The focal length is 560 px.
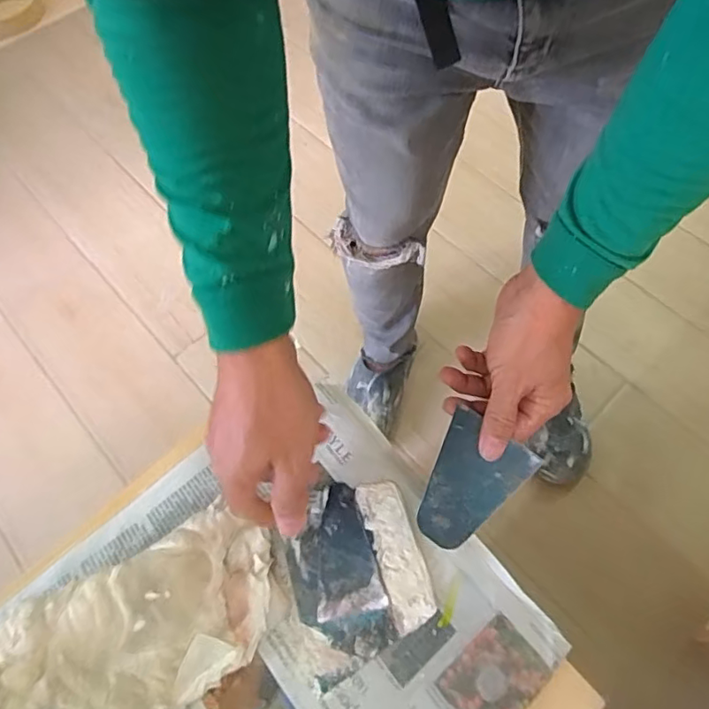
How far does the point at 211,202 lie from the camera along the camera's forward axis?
0.325 m

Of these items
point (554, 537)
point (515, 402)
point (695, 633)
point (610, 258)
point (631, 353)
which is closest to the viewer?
point (610, 258)

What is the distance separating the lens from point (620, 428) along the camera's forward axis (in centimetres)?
105.5

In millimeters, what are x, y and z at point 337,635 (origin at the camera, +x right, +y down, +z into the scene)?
(-11, 209, 440)

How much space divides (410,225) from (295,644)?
43.6cm

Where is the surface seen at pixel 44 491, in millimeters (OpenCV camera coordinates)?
(-576, 251, 1123)

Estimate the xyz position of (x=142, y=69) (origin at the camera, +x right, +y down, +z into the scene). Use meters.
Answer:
(-0.115, -0.157, 0.307)

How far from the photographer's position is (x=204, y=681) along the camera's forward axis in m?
0.430

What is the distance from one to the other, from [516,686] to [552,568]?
645mm

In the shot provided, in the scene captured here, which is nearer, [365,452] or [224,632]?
[224,632]

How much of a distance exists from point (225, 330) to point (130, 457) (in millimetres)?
851

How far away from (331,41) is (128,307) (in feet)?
2.850

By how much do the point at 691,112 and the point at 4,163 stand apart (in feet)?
5.278

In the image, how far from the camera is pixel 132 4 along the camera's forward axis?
286 mm

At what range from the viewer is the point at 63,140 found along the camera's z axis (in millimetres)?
1442

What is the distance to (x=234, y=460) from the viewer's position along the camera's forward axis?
369 millimetres

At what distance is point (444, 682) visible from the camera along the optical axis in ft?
1.371

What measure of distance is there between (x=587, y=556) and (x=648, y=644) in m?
0.151

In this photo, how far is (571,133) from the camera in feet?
1.935

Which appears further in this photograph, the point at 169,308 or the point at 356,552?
the point at 169,308

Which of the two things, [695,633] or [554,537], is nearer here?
[695,633]

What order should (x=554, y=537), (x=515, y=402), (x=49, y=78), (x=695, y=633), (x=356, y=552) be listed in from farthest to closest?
(x=49, y=78) > (x=554, y=537) > (x=695, y=633) > (x=356, y=552) > (x=515, y=402)

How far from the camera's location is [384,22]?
1.553ft
